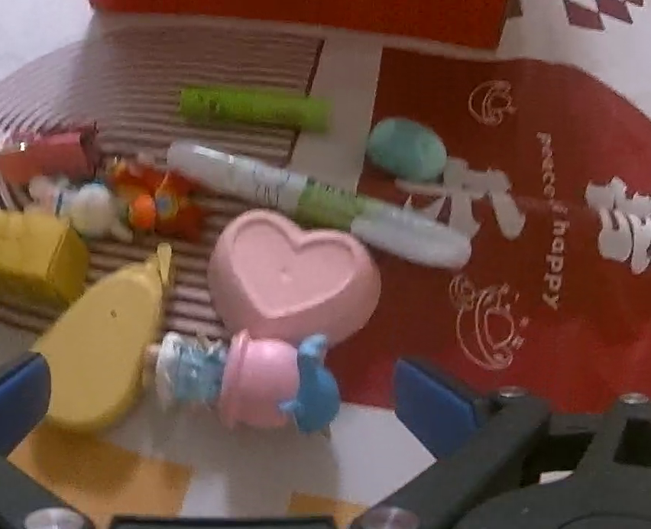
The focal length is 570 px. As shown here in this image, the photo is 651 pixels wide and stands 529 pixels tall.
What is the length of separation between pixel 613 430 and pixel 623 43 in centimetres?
34.9

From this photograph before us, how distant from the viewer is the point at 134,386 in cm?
21.0

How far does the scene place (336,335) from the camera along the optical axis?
22.6cm

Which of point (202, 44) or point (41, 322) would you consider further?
point (202, 44)

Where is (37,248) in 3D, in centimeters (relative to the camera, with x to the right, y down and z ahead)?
(-12.2, -0.6, 22.1)

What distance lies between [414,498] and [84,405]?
17.2 centimetres

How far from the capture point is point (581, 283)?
242 millimetres

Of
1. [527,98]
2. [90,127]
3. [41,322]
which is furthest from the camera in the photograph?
[527,98]

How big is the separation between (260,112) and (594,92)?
0.201 metres

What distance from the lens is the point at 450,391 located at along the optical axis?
112mm

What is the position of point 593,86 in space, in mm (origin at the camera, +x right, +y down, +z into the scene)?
(168, -103, 309)

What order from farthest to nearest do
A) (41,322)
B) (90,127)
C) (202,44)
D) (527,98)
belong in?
1. (202,44)
2. (527,98)
3. (90,127)
4. (41,322)

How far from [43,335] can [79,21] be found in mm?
248

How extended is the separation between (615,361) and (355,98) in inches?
7.54

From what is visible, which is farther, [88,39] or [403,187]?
[88,39]

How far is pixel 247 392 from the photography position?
200 mm

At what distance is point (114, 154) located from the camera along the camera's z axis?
0.912ft

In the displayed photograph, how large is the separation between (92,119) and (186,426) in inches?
7.35

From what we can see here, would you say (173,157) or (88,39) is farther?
(88,39)

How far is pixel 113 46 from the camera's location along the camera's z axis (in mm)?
331

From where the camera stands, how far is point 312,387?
0.199m

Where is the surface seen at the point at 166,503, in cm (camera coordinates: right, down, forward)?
(-5.8, 9.4, 20.1)

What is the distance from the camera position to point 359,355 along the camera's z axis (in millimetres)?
234
